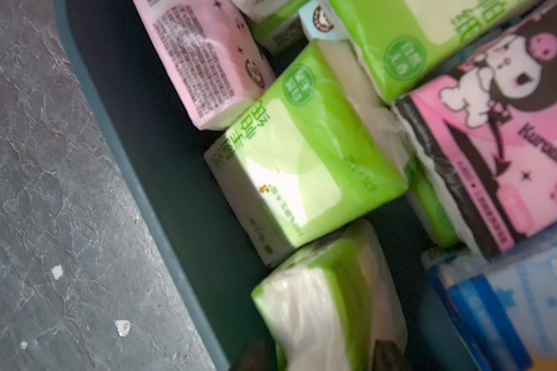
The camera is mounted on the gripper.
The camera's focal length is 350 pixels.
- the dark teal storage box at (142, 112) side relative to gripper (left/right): left
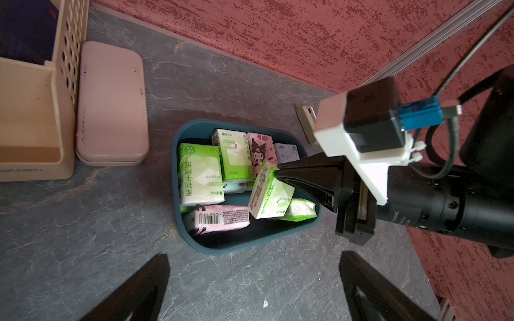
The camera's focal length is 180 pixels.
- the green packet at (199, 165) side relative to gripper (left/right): left
